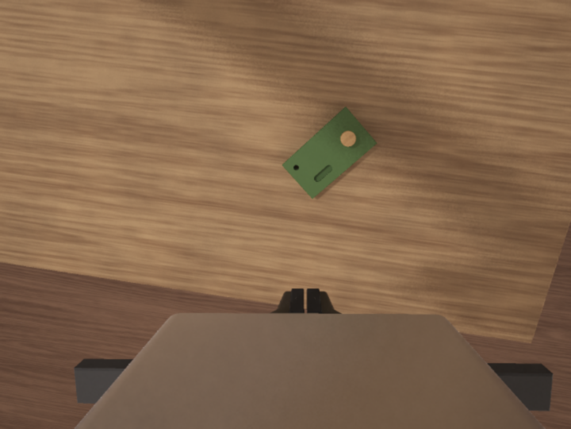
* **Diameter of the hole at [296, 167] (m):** 0.005
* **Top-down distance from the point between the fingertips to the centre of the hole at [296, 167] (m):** 0.037
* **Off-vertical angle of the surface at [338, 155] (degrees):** 90
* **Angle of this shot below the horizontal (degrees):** 74
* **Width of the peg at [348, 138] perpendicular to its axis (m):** 0.012
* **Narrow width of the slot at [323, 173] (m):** 0.006
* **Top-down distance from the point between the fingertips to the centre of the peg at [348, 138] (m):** 0.063
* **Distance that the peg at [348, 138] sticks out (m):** 0.009
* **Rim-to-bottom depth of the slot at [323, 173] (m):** 0.004
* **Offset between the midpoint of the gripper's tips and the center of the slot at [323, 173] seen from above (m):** 0.027
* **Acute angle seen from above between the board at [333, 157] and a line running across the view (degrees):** 43
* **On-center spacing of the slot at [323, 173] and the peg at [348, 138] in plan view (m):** 0.037
